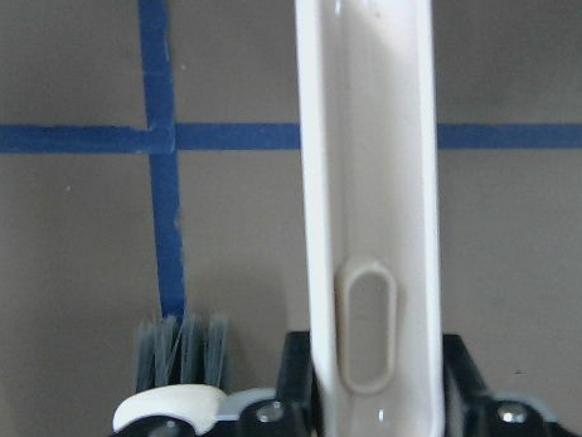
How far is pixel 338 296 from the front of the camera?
15.0 centimetres

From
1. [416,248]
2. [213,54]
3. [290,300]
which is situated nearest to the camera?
[416,248]

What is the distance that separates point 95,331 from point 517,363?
0.561ft

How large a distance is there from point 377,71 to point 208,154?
77mm

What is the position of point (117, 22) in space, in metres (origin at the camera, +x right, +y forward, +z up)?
(-0.057, 0.197, 0.064)

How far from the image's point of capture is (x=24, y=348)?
221 millimetres

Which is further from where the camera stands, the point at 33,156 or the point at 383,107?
the point at 33,156

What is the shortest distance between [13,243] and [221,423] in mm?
136

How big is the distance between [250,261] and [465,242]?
0.277ft

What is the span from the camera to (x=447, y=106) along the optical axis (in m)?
0.21

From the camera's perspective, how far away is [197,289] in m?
0.22

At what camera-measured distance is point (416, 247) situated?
0.489 ft

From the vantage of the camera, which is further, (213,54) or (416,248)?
(213,54)

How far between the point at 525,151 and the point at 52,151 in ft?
0.56

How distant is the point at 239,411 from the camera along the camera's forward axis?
0.362 ft

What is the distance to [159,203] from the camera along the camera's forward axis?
0.21 m

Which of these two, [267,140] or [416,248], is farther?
[267,140]

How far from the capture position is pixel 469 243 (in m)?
0.23

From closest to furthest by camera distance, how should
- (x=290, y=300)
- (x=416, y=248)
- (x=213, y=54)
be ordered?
(x=416, y=248)
(x=213, y=54)
(x=290, y=300)

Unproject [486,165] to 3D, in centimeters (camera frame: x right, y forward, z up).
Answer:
(7.5, 21.9, 2.0)

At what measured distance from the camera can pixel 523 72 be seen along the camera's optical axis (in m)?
0.21

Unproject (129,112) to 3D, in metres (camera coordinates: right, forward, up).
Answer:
(-0.055, 0.204, 0.036)

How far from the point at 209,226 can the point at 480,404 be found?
0.424 feet
